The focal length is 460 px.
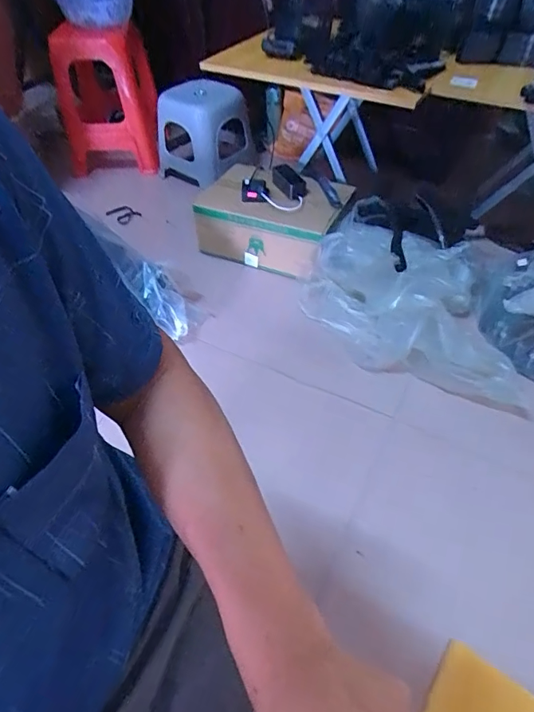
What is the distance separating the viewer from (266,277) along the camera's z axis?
4.859ft

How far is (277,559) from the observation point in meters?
0.311

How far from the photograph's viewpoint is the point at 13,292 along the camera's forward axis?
229mm

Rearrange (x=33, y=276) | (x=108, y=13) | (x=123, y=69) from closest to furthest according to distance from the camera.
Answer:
(x=33, y=276)
(x=108, y=13)
(x=123, y=69)

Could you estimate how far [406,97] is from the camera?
1091mm

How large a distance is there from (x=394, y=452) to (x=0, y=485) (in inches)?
35.32

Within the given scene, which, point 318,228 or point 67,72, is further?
point 67,72

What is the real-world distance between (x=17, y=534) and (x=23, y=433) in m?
0.055

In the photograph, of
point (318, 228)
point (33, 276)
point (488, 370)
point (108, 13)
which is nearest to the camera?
point (33, 276)

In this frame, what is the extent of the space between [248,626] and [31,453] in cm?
16.9

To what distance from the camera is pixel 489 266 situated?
1305mm

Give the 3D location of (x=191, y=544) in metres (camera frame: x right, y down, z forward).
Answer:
(-0.053, 0.133, 0.324)

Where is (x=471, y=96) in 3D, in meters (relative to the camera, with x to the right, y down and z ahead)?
(0.507, -0.644, 1.143)

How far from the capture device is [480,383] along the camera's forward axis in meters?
1.097

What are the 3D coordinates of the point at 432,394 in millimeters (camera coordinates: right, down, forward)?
(396, 93, 1104)

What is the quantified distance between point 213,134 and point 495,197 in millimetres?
969

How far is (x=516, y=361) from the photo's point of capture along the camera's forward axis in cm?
116.7

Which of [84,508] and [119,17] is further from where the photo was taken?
[119,17]

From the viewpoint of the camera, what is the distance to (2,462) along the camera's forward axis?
229 mm

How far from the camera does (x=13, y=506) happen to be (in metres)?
0.237

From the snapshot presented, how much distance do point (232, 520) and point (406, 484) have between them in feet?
2.424

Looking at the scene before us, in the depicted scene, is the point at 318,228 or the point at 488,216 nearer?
the point at 318,228

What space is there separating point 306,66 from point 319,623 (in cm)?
121.5
